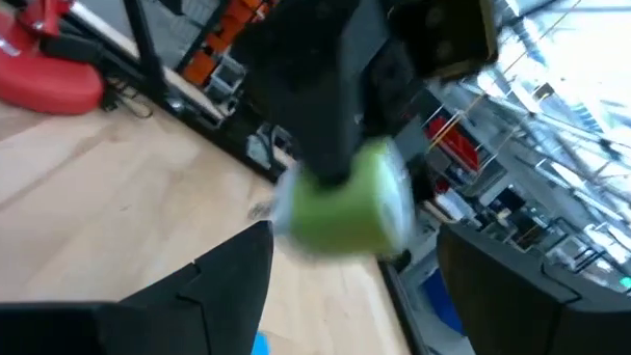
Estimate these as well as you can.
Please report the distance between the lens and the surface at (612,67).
360.1 cm
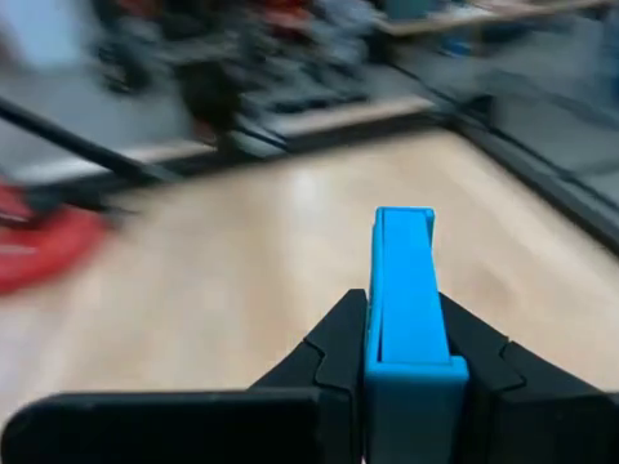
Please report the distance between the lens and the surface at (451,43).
351.9 cm
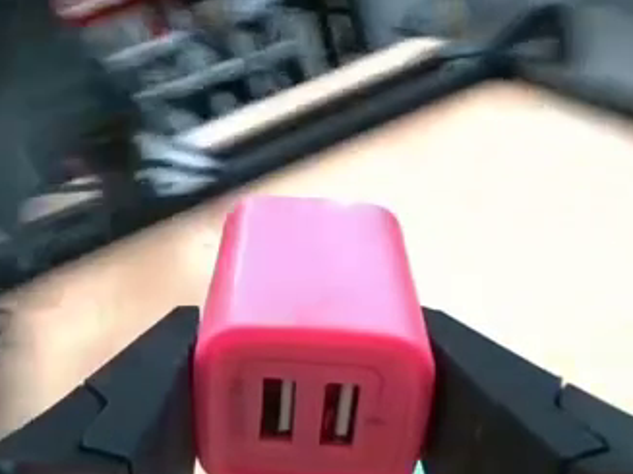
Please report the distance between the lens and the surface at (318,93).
65.5 cm
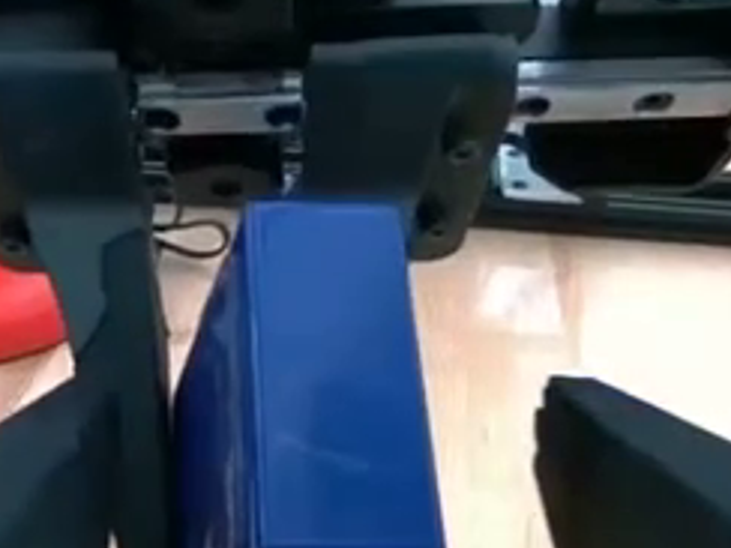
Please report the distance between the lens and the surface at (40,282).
44.4 cm
